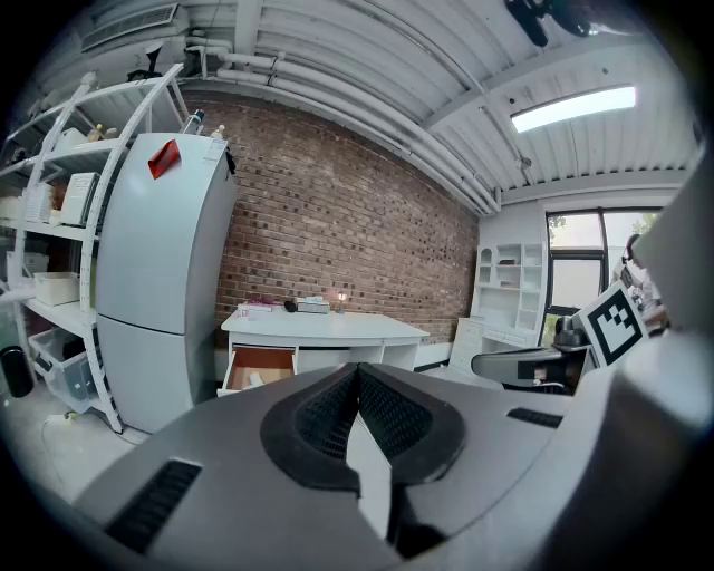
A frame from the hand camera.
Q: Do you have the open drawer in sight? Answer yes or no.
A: Yes.
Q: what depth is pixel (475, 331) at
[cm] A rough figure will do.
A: 193
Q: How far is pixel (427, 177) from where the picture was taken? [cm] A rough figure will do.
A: 191
